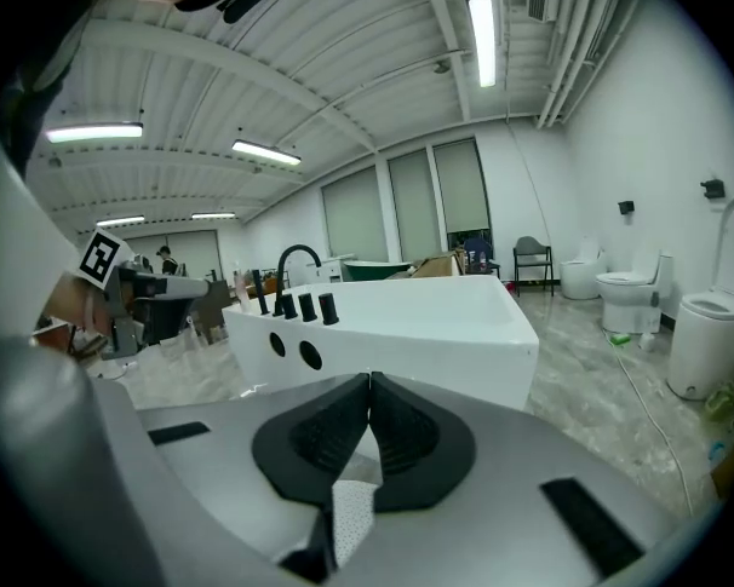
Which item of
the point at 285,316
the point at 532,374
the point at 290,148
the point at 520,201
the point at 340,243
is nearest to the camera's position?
the point at 532,374

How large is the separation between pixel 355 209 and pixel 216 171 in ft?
9.898

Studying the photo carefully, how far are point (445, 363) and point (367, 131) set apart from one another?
3.693 m

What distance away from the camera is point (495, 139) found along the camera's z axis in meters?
1.998

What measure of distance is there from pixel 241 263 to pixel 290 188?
2.956 meters

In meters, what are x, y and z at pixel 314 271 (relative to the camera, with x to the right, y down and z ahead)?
(-1.167, -0.477, 3.954)

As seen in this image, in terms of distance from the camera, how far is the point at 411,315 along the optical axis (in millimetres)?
975

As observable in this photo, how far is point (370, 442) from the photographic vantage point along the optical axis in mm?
565

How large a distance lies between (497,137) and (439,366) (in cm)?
367.3

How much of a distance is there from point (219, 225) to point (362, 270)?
16.266 ft

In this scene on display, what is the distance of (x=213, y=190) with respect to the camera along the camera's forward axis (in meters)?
3.238

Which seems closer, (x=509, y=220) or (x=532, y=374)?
(x=532, y=374)

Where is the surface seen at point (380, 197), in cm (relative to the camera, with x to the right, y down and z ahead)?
(26.5, -187.3, 330.8)

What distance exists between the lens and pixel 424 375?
380 millimetres

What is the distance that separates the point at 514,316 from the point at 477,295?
475mm

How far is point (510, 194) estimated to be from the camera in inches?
85.41

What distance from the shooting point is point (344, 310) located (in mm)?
1228

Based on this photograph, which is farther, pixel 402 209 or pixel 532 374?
pixel 402 209

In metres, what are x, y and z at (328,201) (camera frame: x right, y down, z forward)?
(-0.919, -2.179, 4.011)

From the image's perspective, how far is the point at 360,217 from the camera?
367.9 cm

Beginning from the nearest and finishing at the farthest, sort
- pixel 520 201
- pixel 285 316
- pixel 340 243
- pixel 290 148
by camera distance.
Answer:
pixel 285 316 → pixel 520 201 → pixel 290 148 → pixel 340 243

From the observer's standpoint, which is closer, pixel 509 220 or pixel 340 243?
pixel 509 220

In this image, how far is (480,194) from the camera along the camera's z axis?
2.510 m
